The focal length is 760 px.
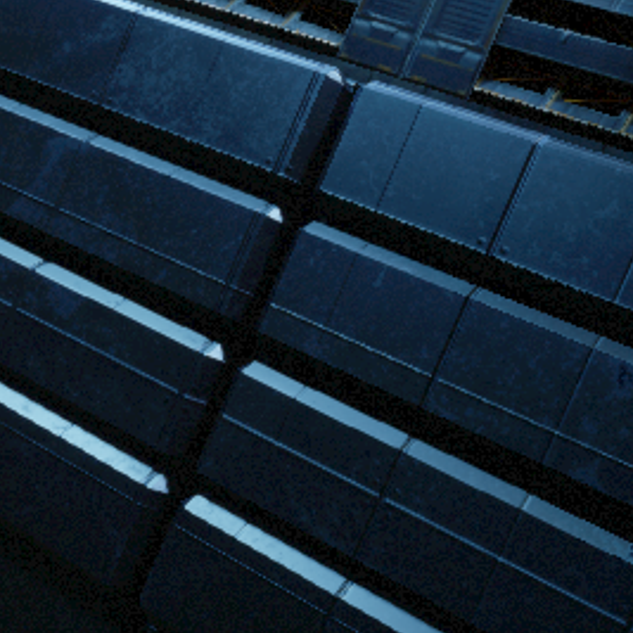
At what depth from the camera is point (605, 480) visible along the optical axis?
3740 mm

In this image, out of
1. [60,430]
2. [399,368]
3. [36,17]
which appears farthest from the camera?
[36,17]

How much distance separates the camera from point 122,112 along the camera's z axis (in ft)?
18.2

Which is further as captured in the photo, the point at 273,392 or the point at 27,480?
the point at 27,480

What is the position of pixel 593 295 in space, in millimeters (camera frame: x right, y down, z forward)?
(1504, -112, 3939)

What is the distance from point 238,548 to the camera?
4595 millimetres

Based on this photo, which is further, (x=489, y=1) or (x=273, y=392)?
(x=489, y=1)

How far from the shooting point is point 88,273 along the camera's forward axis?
18.7 feet

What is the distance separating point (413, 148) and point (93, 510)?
10.1ft

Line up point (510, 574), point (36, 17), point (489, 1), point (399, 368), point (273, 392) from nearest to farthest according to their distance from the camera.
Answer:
point (510, 574) → point (399, 368) → point (273, 392) → point (489, 1) → point (36, 17)

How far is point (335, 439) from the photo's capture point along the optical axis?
14.6 feet

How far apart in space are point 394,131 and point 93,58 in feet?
7.73

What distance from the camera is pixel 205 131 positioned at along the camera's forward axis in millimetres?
5219

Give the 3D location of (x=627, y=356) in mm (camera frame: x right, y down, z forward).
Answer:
(1658, 215, 3832)

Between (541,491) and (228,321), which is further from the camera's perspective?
(228,321)

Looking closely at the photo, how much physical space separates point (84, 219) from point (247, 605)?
282 cm

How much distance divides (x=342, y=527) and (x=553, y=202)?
7.21ft

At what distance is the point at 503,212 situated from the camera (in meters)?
4.24

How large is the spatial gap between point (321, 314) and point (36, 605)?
2.92 meters

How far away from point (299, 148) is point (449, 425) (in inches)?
78.2

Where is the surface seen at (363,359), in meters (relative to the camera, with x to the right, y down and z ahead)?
(0.30, 0.26, 4.46)

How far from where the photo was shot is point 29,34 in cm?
602

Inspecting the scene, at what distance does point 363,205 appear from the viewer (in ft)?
15.2
